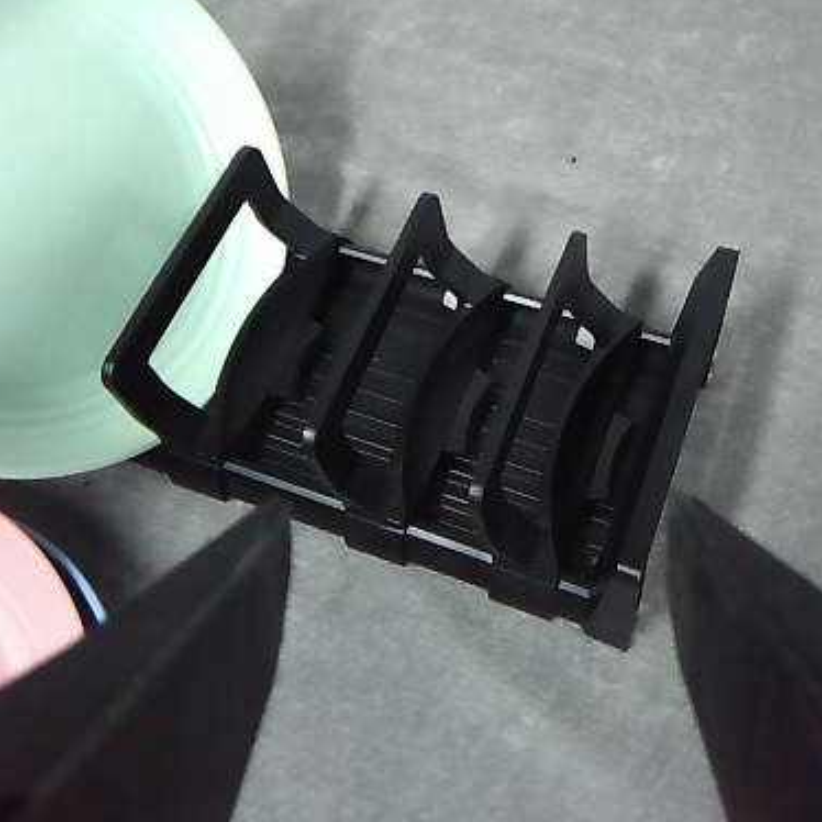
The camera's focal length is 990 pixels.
Input: Estimate the gripper-frame move that brings the fingertips to the green plate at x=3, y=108. Measure in centimeters. Answer in a sentence.
Output: The move is 17.0 cm left, 0.3 cm up and 25.6 cm forward.
Input: In order to align with the black plate rack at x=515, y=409, should the arm translate left or right? Tell me briefly.
Output: The black plate rack? right.
Input: By how much should the gripper move forward to bring its tips level with the black plate rack in centimeters? Tell me briefly.
Output: 17.0 cm ahead.
